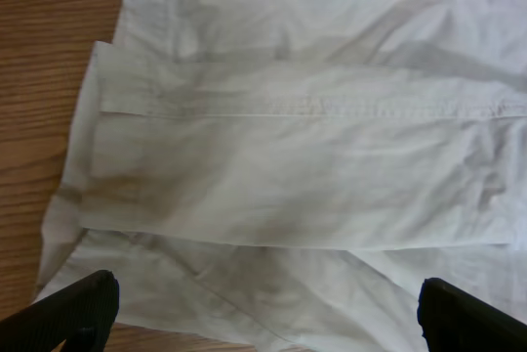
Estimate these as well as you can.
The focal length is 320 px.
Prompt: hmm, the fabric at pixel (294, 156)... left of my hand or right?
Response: right

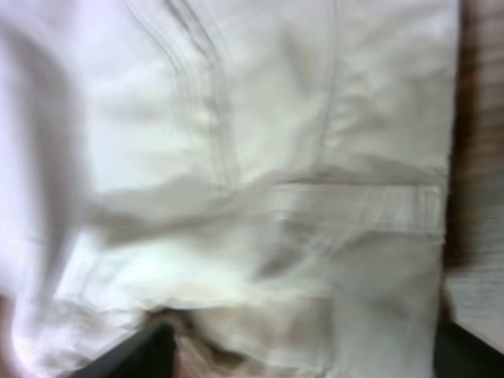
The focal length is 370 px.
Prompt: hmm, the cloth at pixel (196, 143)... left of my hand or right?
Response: left

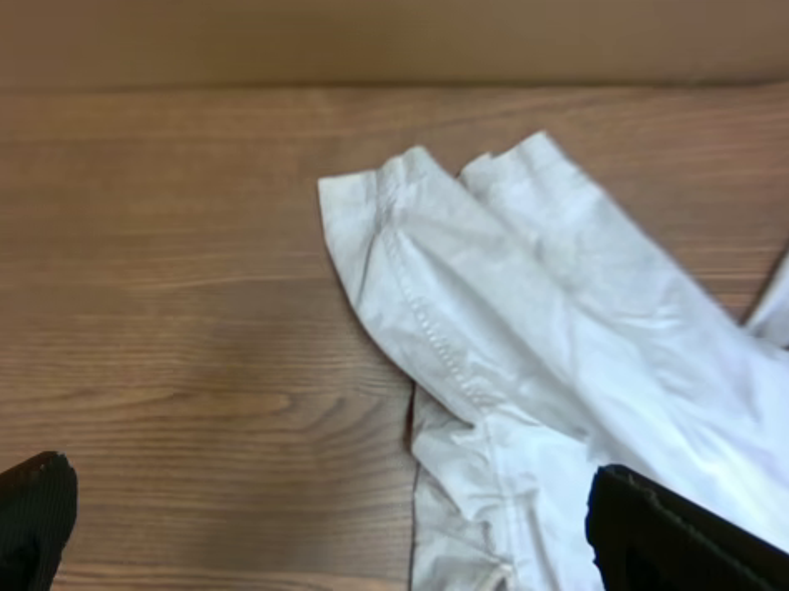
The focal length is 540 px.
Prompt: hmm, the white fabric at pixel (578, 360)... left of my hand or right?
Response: right

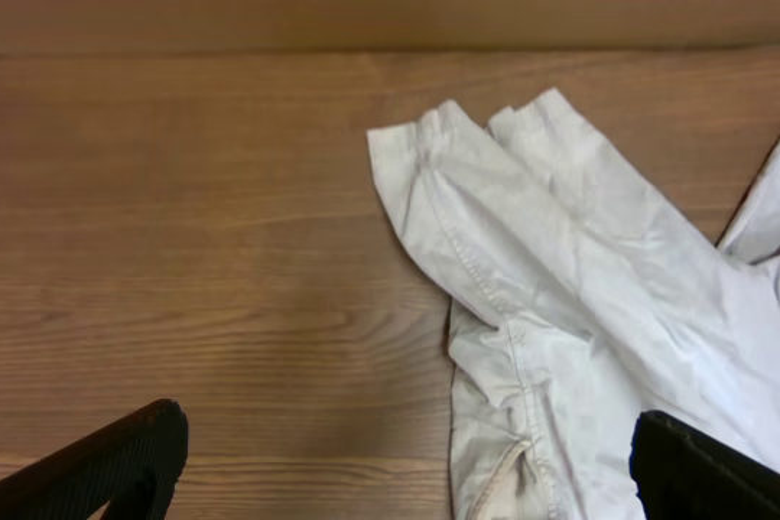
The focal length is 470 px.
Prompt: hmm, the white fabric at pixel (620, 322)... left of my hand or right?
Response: right

